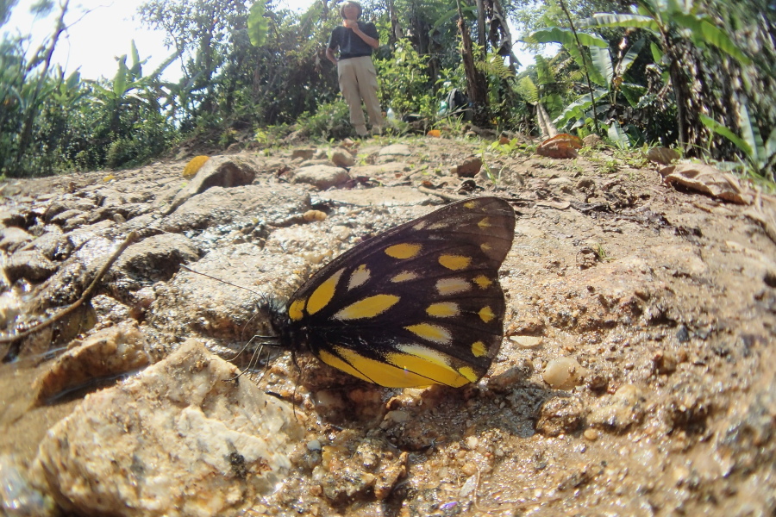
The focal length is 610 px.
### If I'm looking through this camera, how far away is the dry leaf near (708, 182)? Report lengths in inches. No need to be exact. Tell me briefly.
Looks like 25 in.

